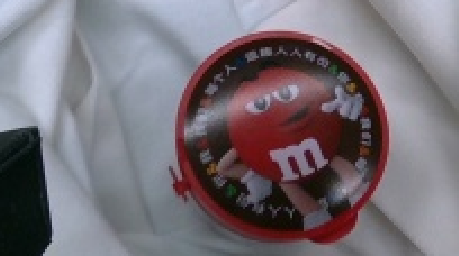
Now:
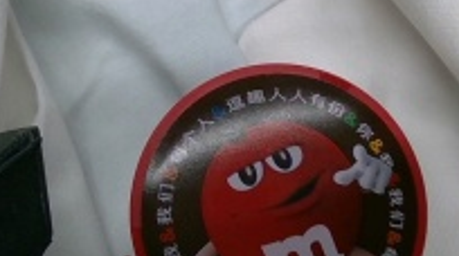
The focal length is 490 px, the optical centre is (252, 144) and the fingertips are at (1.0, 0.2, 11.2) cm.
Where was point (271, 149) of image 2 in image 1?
[277, 87]
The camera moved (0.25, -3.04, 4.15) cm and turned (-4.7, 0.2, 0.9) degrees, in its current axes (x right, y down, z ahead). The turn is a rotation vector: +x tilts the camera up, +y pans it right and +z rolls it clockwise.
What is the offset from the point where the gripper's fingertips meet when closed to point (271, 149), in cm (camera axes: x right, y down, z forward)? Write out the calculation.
Same point in image 1: (277, 87)
Lens distortion: small
With the camera's turn undone = (277, 87) rotated by (4.7, -0.2, -0.9) degrees = (274, 45)
Disparity in y = 45 − 149 = -104 px
Pixels from centre = 45 − 144 = -99 px
Depth = (focal length × move down − pixels from centre × move ahead) / disparity = (490 × (-3.04) − (-99) × 4.15) / (-104) = (-1489.6 − (-410.85)) / (-104) = -1078.75 / (-104) = 10.4 cm
Right of the camera = (x − centre x) × depth / focal length = (271 − 252) × 10.4 / 490 = 0.4 cm
Down from the camera = (y − centre y) × depth / focal length = (149 − 144) × 10.4 / 490 = 0.1 cm
From the fingertips = (right, down, depth) − fingertips = (0.4, 0.1, 10.4) − (1.0, 0.2, 11.2) = (-0.6, -0.1, -0.8) cm
Would the fingertips close on that exact spot? yes
